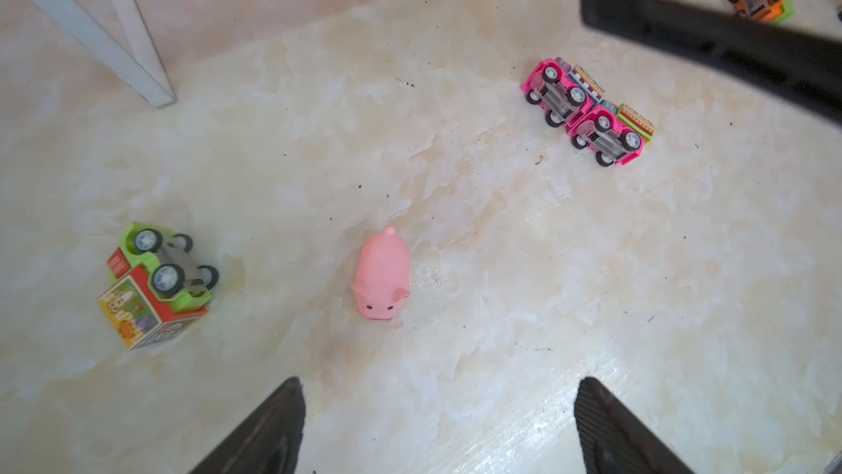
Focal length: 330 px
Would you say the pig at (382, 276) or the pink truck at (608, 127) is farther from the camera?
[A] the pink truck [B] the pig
A
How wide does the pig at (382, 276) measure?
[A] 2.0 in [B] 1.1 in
B
